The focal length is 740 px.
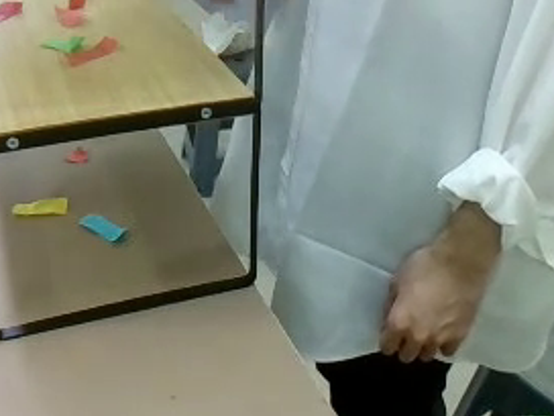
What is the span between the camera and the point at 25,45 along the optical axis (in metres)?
0.568

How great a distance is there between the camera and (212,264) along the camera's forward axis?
0.609 metres

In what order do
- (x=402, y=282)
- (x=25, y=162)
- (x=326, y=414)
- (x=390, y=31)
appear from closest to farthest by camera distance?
(x=326, y=414)
(x=390, y=31)
(x=402, y=282)
(x=25, y=162)

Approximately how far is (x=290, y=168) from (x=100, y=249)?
0.658 ft

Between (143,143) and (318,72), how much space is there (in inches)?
9.07

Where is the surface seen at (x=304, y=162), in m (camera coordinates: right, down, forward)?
(0.026, -0.043, 0.691)

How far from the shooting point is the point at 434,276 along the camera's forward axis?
0.622 m

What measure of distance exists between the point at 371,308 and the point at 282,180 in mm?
154

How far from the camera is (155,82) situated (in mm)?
512

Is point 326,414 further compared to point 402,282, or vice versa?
point 402,282

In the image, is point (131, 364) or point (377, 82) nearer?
point (131, 364)

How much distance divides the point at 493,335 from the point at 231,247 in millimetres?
268

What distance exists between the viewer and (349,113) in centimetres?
64.1

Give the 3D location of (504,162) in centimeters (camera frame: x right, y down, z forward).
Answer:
(18.3, -3.8, 57.3)

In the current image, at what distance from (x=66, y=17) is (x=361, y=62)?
26.9 cm

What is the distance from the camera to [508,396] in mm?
1195

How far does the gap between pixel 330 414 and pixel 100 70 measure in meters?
0.297

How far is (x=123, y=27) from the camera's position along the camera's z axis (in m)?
0.610

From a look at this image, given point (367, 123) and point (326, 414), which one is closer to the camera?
point (326, 414)

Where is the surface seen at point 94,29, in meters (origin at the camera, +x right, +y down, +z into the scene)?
(-0.156, -0.154, 0.606)

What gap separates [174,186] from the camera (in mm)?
708

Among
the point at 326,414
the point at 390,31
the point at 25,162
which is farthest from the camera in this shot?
the point at 25,162

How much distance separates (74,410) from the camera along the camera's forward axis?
459 millimetres
